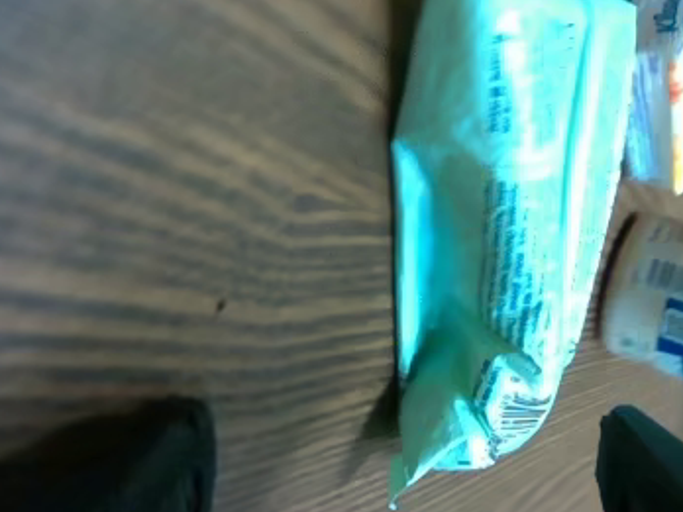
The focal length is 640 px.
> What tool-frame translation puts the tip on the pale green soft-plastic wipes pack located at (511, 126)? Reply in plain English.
The end effector reaches the pale green soft-plastic wipes pack with its fingertips after moving 1.6 centimetres to the right, 3.8 centimetres up and 3.1 centimetres forward.
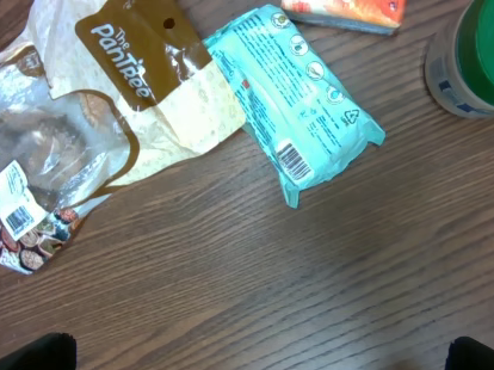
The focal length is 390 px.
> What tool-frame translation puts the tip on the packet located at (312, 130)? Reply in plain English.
The end effector reaches the packet located at (312, 130) with its fingertips after moving 3.1 centimetres to the right, 1.5 centimetres up and 17.9 centimetres forward.
